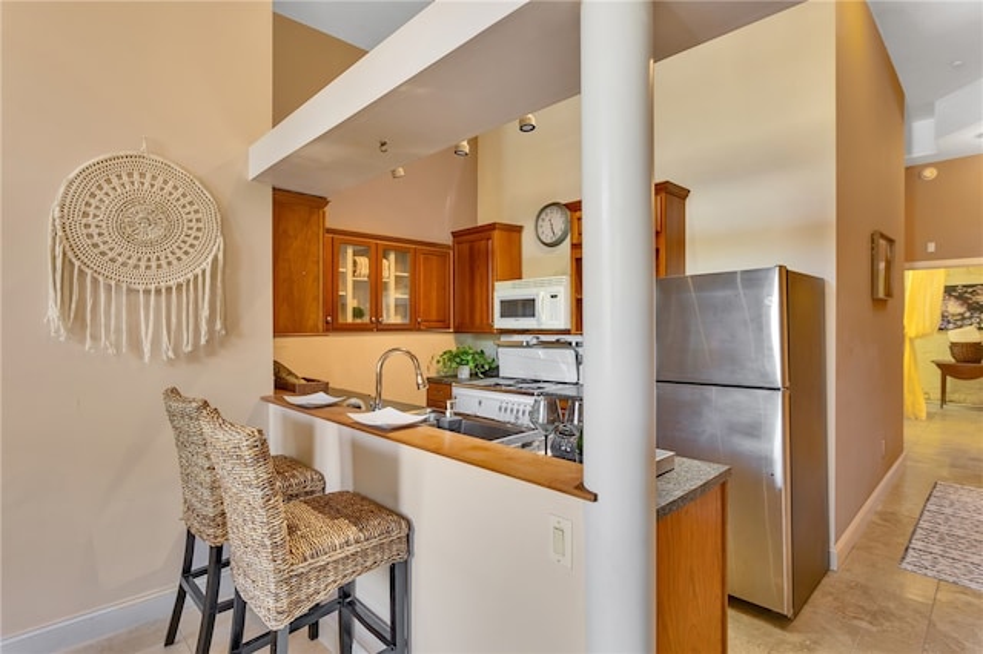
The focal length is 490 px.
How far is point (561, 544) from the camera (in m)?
1.232
